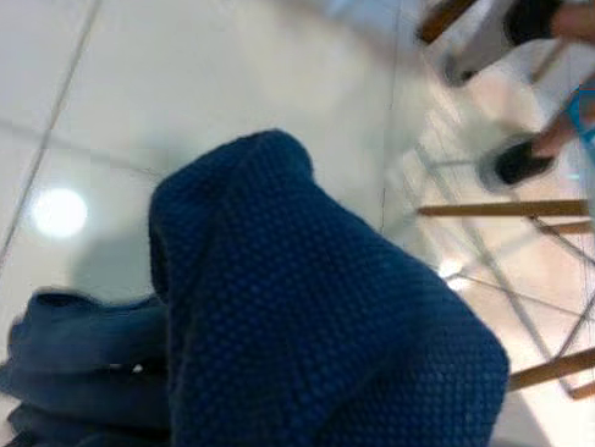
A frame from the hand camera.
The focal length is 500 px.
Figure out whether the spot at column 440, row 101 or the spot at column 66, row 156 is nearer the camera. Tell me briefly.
Pretty sure it's the spot at column 66, row 156.
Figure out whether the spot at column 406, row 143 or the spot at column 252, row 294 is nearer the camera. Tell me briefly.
Pretty sure it's the spot at column 252, row 294.
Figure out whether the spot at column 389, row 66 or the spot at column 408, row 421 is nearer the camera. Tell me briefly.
Pretty sure it's the spot at column 408, row 421.
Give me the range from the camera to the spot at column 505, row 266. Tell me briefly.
The spot at column 505, row 266 sits about 114.0 centimeters away.
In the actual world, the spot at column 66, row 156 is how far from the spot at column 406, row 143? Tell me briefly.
~68.9 centimeters
